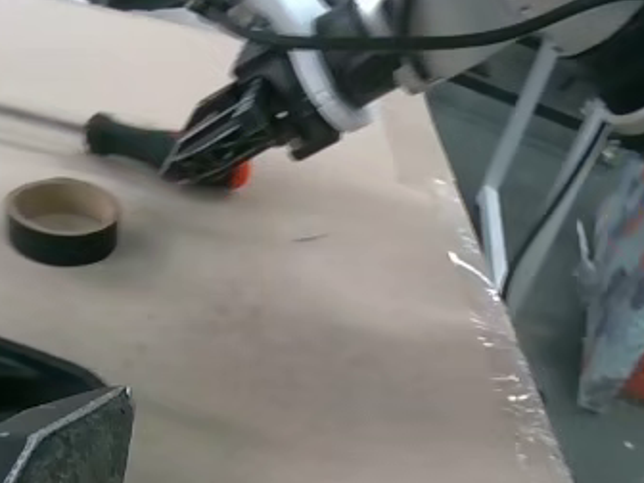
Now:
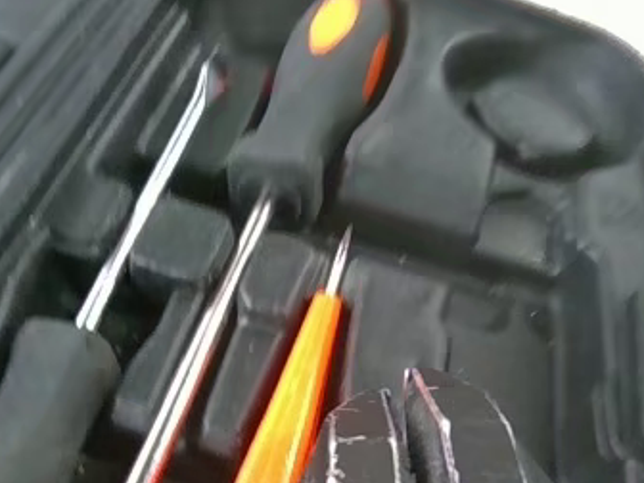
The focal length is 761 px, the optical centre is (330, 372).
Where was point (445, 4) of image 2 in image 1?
out of view
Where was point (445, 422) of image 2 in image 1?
moved
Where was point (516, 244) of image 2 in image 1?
out of view
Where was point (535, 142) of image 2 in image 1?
out of view
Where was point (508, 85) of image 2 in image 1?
out of view
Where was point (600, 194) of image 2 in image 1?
out of view
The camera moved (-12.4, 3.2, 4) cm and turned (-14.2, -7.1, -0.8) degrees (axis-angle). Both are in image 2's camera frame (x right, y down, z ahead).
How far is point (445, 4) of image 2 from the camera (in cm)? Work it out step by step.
Same point in image 1: out of view, so can't triangulate
Depth by eye: about 21.0 cm
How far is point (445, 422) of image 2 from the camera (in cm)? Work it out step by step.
Same point in image 1: it moved, so can't triangulate
Depth by eye: about 7.3 cm
